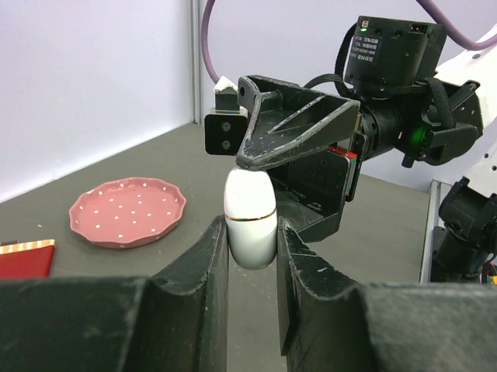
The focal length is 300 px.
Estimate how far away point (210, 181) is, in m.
0.674
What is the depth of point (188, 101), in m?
0.971
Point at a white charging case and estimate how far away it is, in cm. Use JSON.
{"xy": [249, 212], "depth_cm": 12.2}
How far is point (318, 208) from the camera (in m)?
0.207
